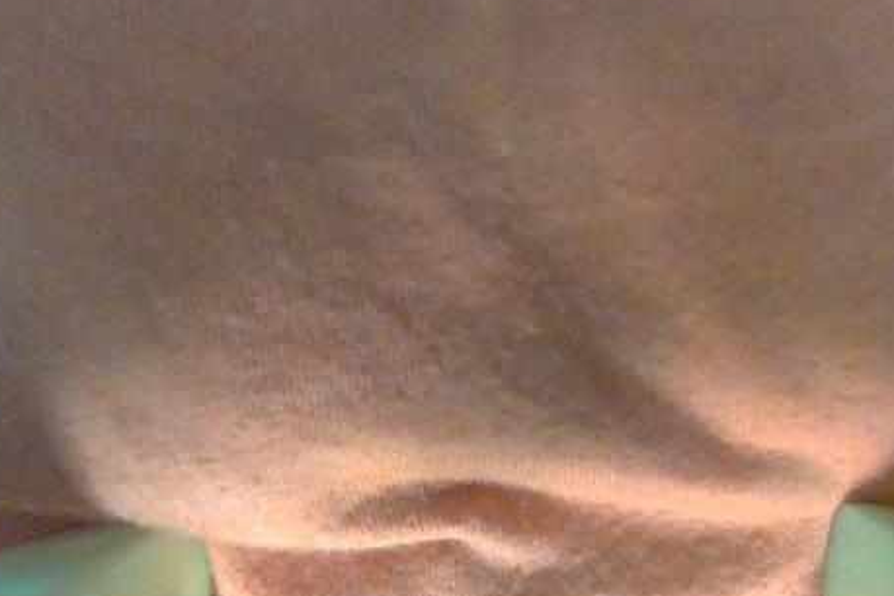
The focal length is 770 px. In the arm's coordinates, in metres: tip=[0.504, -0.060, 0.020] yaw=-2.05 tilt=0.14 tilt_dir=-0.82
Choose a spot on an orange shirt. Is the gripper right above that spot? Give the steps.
Orange shirt: at (502, 172)
Spot straight below the gripper: (515, 542)
Offset right in the image ≈ -0.002 m
Offset up in the image ≈ 0.046 m
Image right, in the arm's axes = (cos(yaw), sin(yaw)) = (cos(-2.05), sin(-2.05)) = (-0.461, -0.887)
Image up, in the arm's axes = (-sin(yaw), cos(yaw)) = (0.887, -0.461)
Move = offset right × image right + offset up × image up = -0.002 × (-0.461, -0.887) + 0.046 × (0.887, -0.461) = (0.042, -0.019) m
New position = tip + move = (0.504, -0.060) + (0.042, -0.019) = (0.546, -0.079) m
Distance to move = √(0.042² + (-0.019)²) = 0.046 m
Lined up (within 0.02 m)? 0.046 ≥ 0.02, so no
